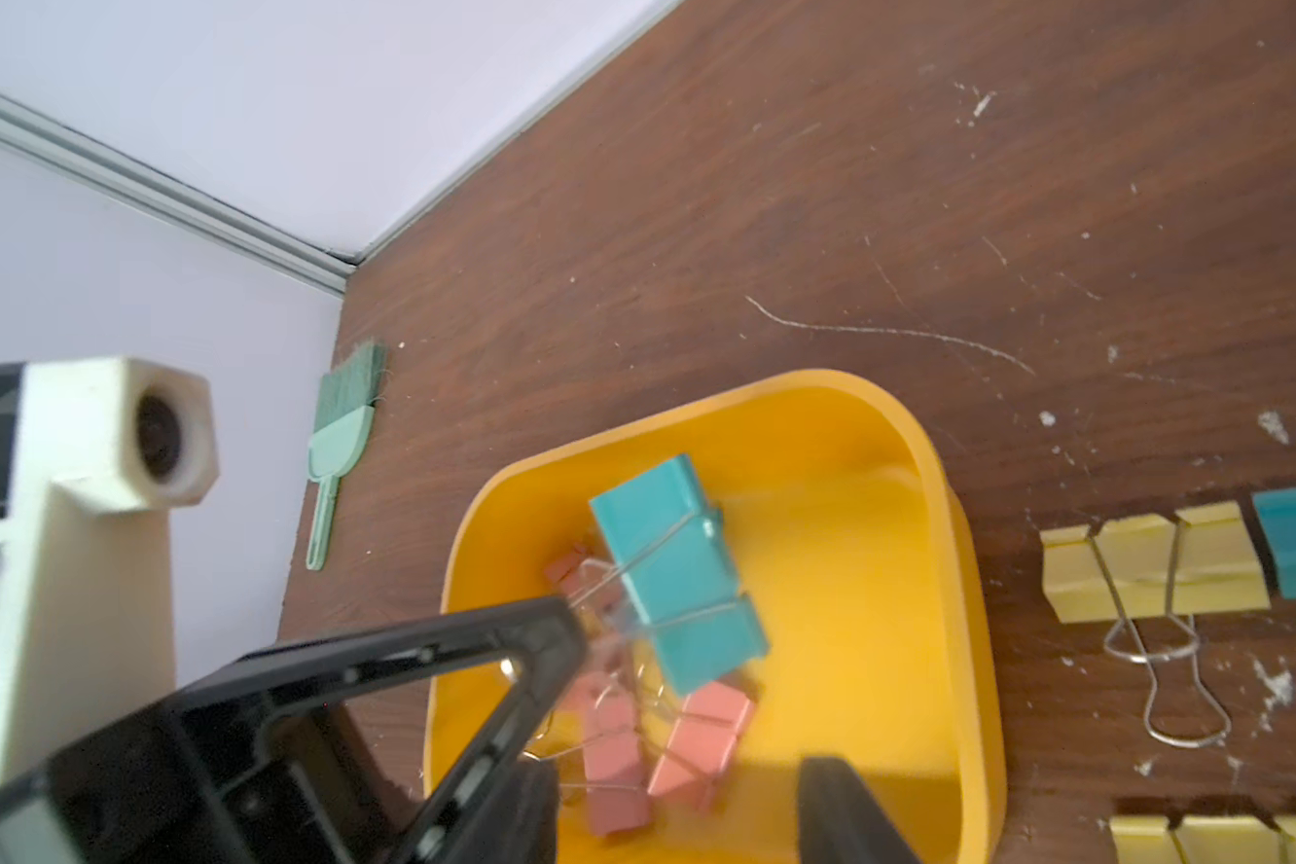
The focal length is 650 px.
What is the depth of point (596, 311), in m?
0.425
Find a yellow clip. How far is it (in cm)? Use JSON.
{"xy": [1217, 560], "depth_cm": 17.9}
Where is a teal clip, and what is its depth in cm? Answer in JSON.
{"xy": [660, 524], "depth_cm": 16.5}
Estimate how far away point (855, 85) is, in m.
0.336
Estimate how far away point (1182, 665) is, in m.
0.189
